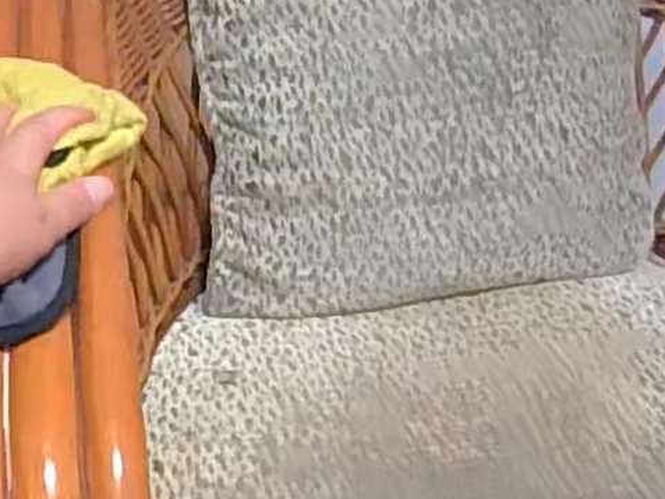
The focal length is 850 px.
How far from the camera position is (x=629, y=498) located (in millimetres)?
575

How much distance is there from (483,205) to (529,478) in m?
0.23

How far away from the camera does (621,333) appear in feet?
2.34

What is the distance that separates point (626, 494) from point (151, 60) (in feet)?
1.56

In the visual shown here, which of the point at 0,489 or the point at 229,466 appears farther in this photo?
the point at 229,466

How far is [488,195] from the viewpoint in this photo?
0.70 meters

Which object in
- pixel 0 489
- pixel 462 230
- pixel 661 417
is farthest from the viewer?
pixel 462 230

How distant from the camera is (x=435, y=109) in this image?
68.1 centimetres

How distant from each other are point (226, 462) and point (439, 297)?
260 millimetres

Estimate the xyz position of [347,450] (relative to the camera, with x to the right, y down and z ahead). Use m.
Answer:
(0.010, 0.139, 0.593)

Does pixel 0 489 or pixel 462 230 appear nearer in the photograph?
pixel 0 489

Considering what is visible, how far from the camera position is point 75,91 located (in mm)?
495

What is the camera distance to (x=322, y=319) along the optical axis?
0.73 m

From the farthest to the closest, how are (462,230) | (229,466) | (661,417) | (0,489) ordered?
1. (462,230)
2. (661,417)
3. (229,466)
4. (0,489)

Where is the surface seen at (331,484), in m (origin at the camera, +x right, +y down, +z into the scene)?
(-0.002, 0.156, 0.567)

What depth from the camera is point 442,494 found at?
0.57m

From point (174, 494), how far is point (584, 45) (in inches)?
19.18

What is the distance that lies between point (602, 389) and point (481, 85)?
0.832ft

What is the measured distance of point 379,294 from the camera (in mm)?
717

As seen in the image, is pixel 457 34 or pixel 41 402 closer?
pixel 41 402

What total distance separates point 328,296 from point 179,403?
15.8 cm

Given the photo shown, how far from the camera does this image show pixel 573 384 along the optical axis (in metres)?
0.66

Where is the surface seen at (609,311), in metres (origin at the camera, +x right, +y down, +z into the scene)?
(0.237, 0.053, 0.742)
